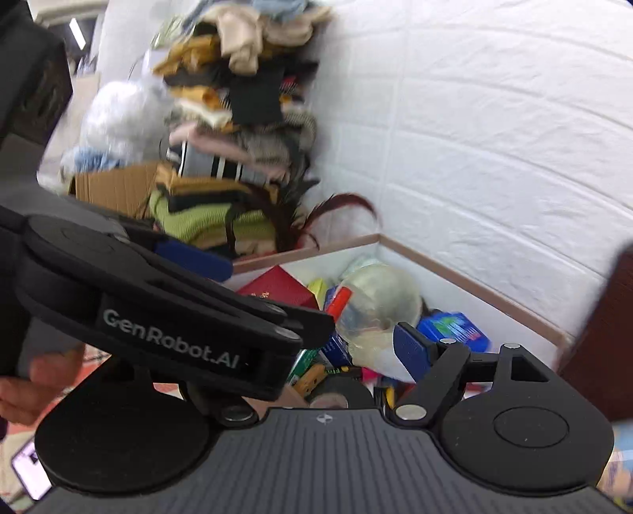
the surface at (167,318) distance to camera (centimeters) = 6.1
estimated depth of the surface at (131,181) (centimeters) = 70.2
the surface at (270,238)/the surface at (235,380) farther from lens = surface at (270,238)
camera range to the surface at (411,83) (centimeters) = 33.1
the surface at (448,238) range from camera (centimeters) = 34.6
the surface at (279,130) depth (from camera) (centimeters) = 44.9
